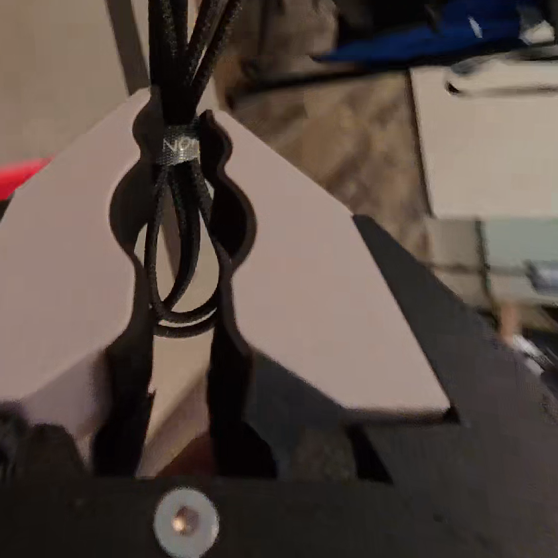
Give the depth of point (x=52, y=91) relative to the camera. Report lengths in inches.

19 inches from the camera.

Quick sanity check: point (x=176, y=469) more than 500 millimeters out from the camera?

no

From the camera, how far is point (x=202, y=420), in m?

It's roughly 0.77 meters from the lens.

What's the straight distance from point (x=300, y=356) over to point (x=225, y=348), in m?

Approximately 0.01 meters.

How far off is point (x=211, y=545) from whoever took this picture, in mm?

56 millimeters from the camera.

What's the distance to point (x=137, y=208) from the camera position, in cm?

Approximately 10 centimeters.

